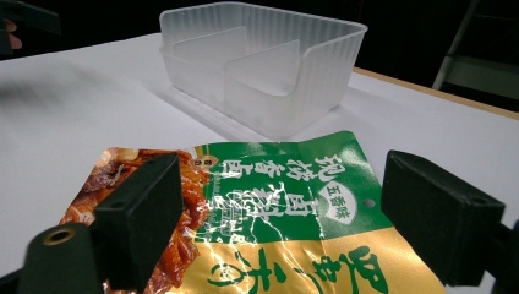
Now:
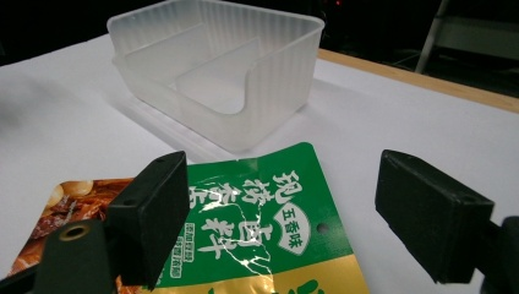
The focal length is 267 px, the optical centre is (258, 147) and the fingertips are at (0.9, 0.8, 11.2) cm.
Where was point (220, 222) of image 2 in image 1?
[267, 192]
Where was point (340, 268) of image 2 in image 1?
[390, 237]
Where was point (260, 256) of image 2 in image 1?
[308, 224]
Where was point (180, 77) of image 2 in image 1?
[229, 63]
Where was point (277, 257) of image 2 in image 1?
[325, 226]
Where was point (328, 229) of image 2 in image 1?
[375, 204]
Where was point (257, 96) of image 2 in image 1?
[305, 83]
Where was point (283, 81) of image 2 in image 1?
[327, 75]
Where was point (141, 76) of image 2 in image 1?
[188, 63]
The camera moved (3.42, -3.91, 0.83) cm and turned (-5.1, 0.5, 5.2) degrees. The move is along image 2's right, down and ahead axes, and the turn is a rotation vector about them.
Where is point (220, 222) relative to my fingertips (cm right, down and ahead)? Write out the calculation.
Match in image 1: (267, 192)
Lens distortion: small
Without the rotation = (267, 192) rotated by (5.1, -0.5, -5.2) degrees = (268, 167)
Disparity in y = 167 - 222 = -55 px
Pixels from centre = 167 - 147 = 20 px
Depth = (focal length * move down - pixels from centre * move ahead) / disparity = (267 * (-3.91) - 20 * 0.83) / (-55) = (-1043.97 - 16.6) / (-55) = -1060.57 / (-55) = 19.3 cm
Right of the camera = (x - centre x) * depth / focal length = (220 - 258) * 19.3 / 267 = -2.7 cm
Down from the camera = (y - centre y) * depth / focal length = (222 - 147) * 19.3 / 267 = 5.4 cm
Offset = (right, down, depth) - fingertips = (-2.7, 5.4, 19.3) - (0.9, 0.8, 11.2) = (-3.6, 4.6, 8.1) cm
Between the fingers? no
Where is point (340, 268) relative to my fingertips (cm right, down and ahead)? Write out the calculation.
Match in image 1: (390, 237)
Lens distortion: small
Without the rotation = (390, 237) rotated by (5.1, -0.5, -5.2) degrees = (390, 199)
Disparity in y = 199 - 268 = -69 px
Pixels from centre = 199 - 147 = 52 px
Depth = (focal length * move down - pixels from centre * move ahead) / disparity = (267 * (-3.91) - 52 * 0.83) / (-69) = (-1043.97 - 43.16) / (-69) = -1087.13 / (-69) = 15.8 cm
Right of the camera = (x - centre x) * depth / focal length = (340 - 258) * 15.8 / 267 = 4.9 cm
Down from the camera = (y - centre y) * depth / focal length = (268 - 147) * 15.8 / 267 = 7.2 cm
Offset = (right, down, depth) - fingertips = (4.9, 7.2, 15.8) - (0.9, 0.8, 11.2) = (4.0, 6.4, 4.6) cm
Between the fingers? no
